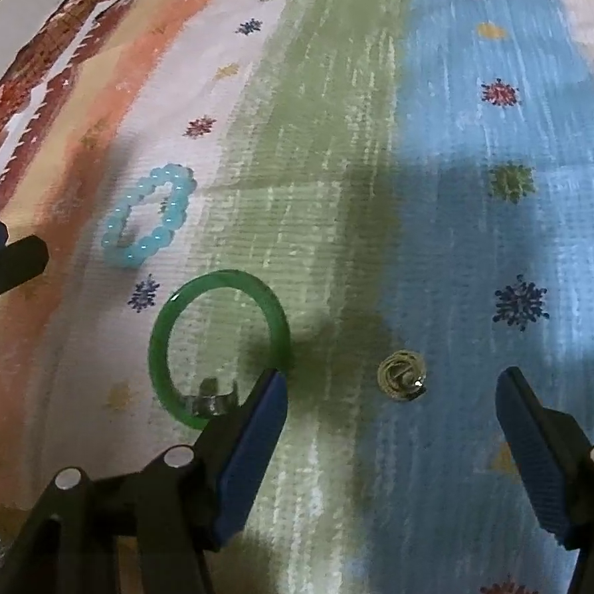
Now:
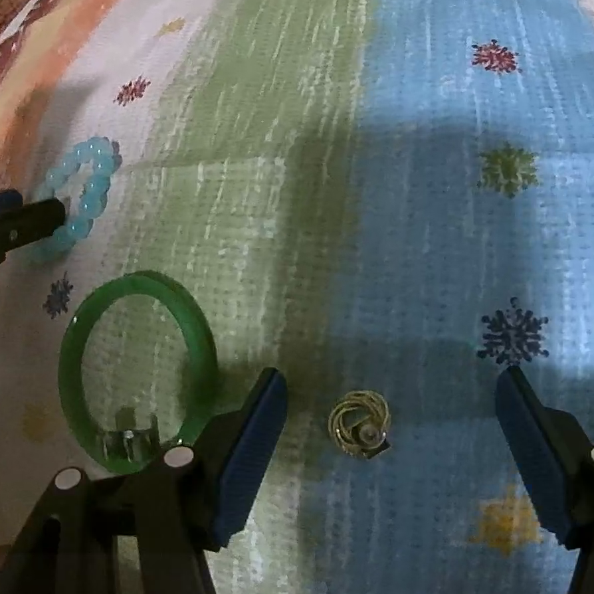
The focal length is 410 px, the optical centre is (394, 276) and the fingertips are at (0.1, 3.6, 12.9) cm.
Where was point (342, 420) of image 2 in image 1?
[389, 372]
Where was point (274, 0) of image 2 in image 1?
[316, 48]
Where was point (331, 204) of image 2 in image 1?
[377, 214]
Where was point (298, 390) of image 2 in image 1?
[355, 351]
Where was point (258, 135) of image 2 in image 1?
[315, 164]
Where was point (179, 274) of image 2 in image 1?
[257, 271]
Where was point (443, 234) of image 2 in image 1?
[464, 233]
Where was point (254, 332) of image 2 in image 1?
[320, 311]
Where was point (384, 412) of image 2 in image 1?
[421, 366]
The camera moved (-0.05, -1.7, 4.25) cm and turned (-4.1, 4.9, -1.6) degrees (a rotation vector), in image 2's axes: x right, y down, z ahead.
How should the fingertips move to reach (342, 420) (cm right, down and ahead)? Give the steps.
Same point in image 1: (389, 372)
Lens distortion: small
Corrected for the turn = (389, 372) rotated by (4.1, -4.9, 1.6) degrees = (352, 341)
Parallax in y = 341 - 420 = -79 px
Pixels from centre = 341 - 276 = 65 px
Depth = (focal length * move down - pixels from centre * move ahead) / parallax = (410 * (-1.7) - 65 * 4.25) / (-79) = (-697 - 276.25) / (-79) = -973.25 / (-79) = 12.3 cm
Right of the camera ≈ -1.6 cm
Down from the camera ≈ 4.5 cm
From the fingertips = (right, down, depth) - fingertips = (-1.6, 4.5, 12.3) - (0.1, 3.6, 12.9) = (-1.7, 0.9, -0.6) cm
Between the fingers? yes
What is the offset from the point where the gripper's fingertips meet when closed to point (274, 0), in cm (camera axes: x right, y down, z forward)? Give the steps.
Same point in image 1: (316, 48)
Lens distortion: too large to triangulate
Depth by eye ≈ 19.1 cm
Right of the camera ≈ -7.0 cm
Down from the camera ≈ -16.1 cm
From the fingertips = (right, down, depth) - fingertips = (-7.0, -16.1, 19.1) - (0.1, 3.6, 12.9) = (-7.1, -19.7, 6.2) cm
Between the fingers? no
